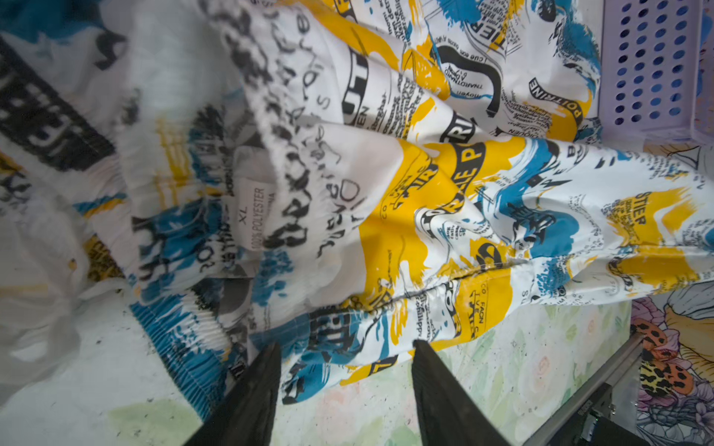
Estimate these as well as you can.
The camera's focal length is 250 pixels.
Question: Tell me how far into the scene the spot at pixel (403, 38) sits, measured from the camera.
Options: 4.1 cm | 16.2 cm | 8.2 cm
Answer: 16.2 cm

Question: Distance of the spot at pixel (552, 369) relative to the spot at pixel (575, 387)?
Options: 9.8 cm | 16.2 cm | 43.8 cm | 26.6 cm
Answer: 9.8 cm

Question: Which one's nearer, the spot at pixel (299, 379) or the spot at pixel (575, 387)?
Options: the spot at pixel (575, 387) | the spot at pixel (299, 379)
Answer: the spot at pixel (299, 379)

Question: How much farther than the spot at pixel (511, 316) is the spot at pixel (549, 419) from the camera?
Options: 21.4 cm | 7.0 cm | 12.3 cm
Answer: 7.0 cm

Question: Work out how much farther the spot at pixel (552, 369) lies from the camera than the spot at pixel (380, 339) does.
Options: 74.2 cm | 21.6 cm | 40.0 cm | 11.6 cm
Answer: 21.6 cm

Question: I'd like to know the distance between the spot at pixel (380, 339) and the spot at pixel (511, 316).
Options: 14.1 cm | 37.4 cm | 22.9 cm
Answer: 22.9 cm

